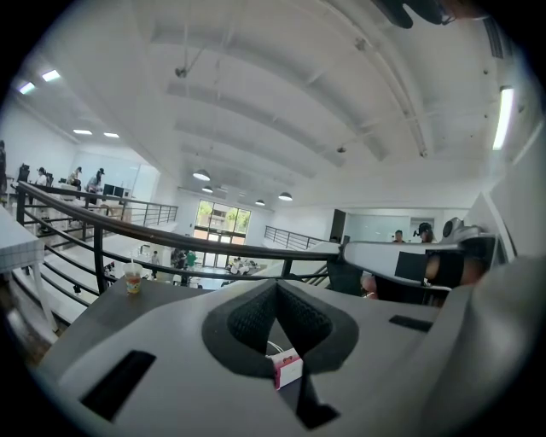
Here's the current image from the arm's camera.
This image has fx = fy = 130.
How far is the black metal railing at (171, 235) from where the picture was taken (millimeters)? approximately 644 mm
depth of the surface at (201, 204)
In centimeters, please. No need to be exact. approximately 630 cm
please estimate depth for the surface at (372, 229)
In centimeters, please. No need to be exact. approximately 479 cm
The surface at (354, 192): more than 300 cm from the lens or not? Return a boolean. true
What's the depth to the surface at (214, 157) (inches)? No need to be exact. approximately 190 in
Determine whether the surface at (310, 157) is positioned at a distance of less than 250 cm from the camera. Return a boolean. false
